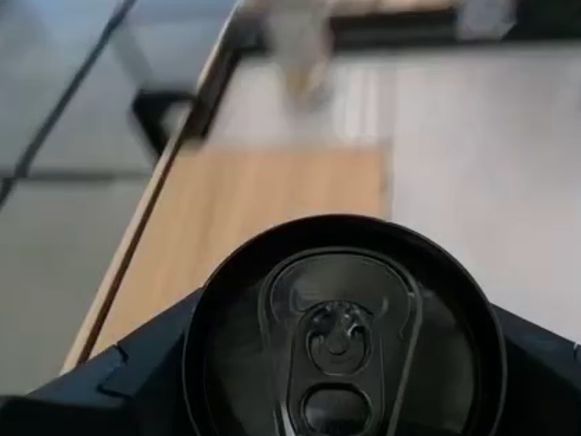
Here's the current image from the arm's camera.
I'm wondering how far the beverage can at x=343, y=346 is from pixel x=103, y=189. Roughly 1534 mm.
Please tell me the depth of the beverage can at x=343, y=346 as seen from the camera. Roughly 80 mm.
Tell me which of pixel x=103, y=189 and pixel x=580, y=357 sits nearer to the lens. Pixel x=580, y=357.
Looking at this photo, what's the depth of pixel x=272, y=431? Roughly 75 mm.
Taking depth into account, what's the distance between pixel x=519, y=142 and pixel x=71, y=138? Roughly 1610 mm.
